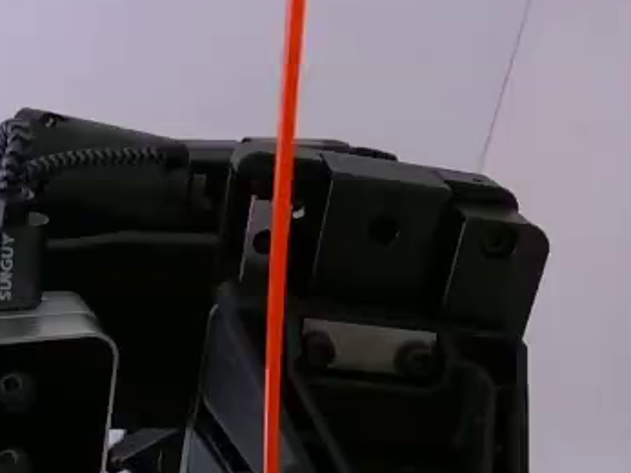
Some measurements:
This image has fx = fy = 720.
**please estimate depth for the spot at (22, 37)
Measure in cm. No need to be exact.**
70

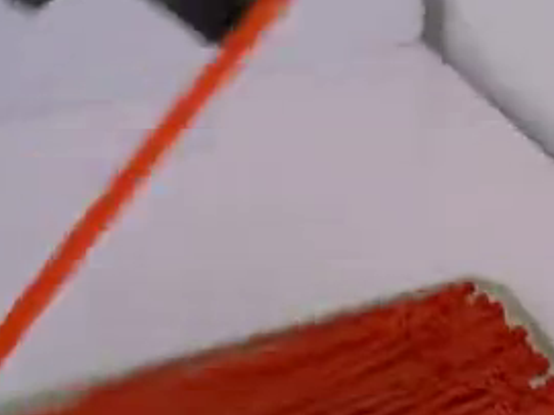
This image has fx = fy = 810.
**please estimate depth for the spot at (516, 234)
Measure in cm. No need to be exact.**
62

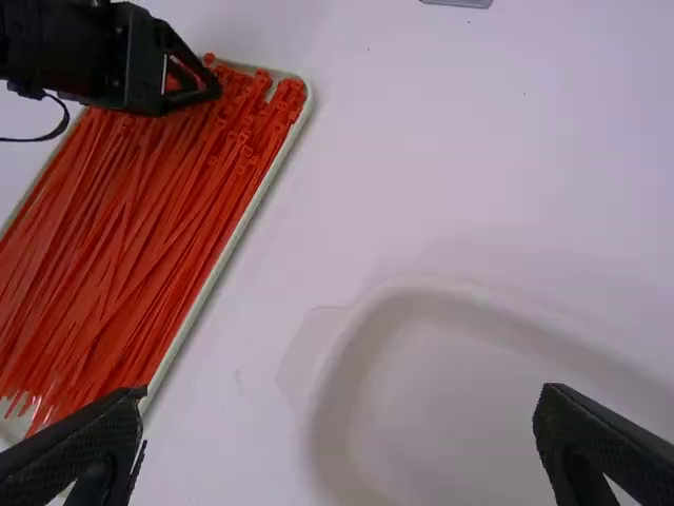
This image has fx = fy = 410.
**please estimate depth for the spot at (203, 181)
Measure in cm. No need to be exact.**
35

